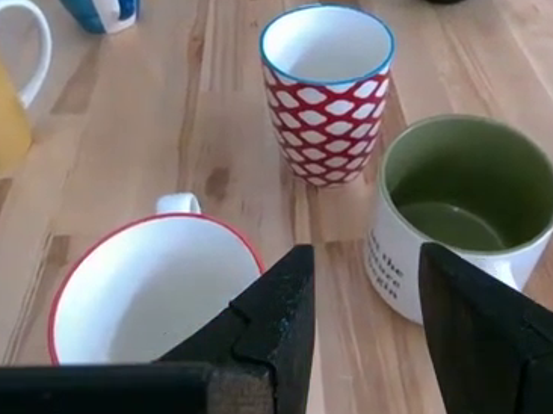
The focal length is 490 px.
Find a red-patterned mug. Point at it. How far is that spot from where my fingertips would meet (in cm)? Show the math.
Where the fingertips would meet: pixel (371, 265), depth ≈ 10.9 cm
Red-patterned mug: pixel (327, 44), depth ≈ 34.2 cm
Forward = object depth − fingertip depth = 34.2 − 10.9 = 23.3 cm
Right of the fingertips ≈ -0.9 cm
Down from the fingertips ≈ -11.4 cm
Total distance = √(forward² + right² + down²) = √(23.3² + (-0.9)² + (-11.4)²) = 26.0 cm
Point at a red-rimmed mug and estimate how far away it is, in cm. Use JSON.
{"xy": [153, 283], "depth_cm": 23.7}
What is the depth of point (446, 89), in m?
0.438
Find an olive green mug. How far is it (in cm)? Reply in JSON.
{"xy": [469, 185], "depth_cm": 31.8}
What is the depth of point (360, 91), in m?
0.286
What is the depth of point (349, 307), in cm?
30.2
